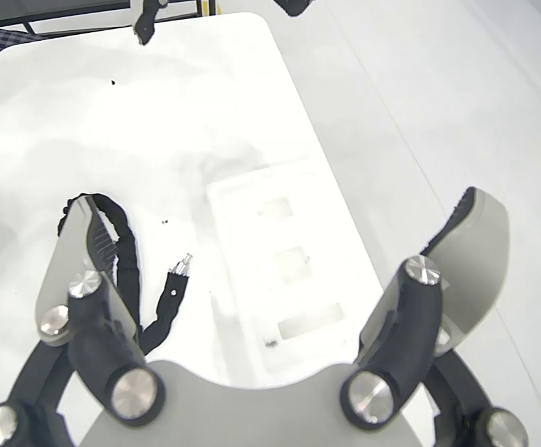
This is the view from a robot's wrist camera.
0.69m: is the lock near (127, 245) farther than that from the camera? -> No
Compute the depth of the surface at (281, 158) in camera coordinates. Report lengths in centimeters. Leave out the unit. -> 55.9
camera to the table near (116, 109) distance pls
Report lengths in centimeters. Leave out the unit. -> 56.5
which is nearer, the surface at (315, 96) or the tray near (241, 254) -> tray near (241, 254)
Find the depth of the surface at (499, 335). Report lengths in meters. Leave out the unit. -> 1.138
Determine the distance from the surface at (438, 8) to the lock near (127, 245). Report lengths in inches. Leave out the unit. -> 84.9
